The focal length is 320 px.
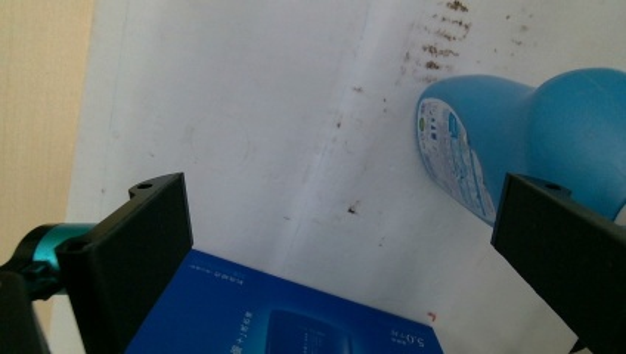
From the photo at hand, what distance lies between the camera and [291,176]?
278mm

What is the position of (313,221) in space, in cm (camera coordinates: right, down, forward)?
(0.0, 4.0, 28.8)

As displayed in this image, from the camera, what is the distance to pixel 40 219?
29.3 centimetres

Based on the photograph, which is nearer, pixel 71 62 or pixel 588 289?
pixel 588 289

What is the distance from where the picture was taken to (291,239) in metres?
0.293

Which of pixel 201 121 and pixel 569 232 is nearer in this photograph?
pixel 569 232

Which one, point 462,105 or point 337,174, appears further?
point 337,174

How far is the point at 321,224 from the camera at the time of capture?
289 mm

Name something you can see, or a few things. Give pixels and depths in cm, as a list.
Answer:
- bottle (533, 140): 11.7 cm

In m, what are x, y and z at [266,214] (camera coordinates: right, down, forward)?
(-0.042, 0.034, 0.288)

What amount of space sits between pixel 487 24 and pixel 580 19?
68 millimetres

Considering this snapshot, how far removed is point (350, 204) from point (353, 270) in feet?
0.216

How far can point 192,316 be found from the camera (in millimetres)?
226

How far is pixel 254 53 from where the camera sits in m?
0.252

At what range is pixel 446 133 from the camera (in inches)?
7.57

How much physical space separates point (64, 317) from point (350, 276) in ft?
0.951

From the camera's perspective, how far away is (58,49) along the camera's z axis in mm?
255

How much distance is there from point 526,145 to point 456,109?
68 millimetres
